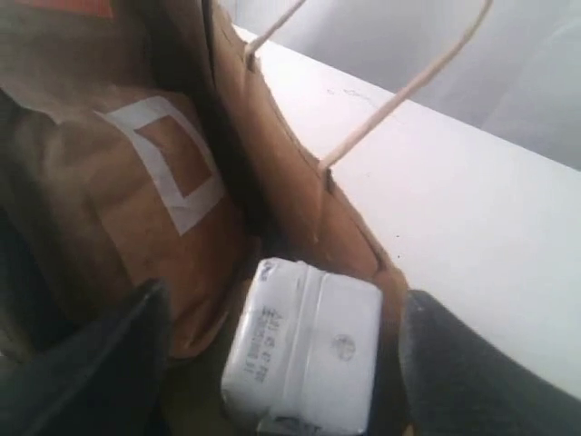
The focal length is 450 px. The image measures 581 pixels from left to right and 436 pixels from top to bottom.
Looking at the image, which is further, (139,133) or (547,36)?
(547,36)

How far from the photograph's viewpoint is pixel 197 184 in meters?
0.23

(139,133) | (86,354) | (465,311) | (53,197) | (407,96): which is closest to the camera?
(86,354)

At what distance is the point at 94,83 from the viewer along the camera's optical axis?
215mm

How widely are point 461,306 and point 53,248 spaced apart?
0.36 m

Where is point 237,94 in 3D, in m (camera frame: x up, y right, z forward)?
(0.052, -0.026, 0.228)

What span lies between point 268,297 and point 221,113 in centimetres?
15.0

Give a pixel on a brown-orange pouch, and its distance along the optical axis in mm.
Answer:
[119,201], 185 mm

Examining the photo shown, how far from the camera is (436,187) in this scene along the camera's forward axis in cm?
48.7

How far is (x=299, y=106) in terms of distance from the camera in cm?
52.1

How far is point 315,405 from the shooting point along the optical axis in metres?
0.13

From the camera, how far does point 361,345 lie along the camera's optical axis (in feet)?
0.46

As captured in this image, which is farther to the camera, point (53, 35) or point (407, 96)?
point (407, 96)

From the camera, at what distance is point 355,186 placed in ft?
1.56

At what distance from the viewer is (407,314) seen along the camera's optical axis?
0.10 m

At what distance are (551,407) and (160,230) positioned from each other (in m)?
0.16

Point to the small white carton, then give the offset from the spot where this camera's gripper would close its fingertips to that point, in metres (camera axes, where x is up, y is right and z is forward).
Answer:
(304,349), offset (-0.015, 0.005, 0.019)

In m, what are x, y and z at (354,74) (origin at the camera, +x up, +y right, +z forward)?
(0.176, 0.093, 0.637)
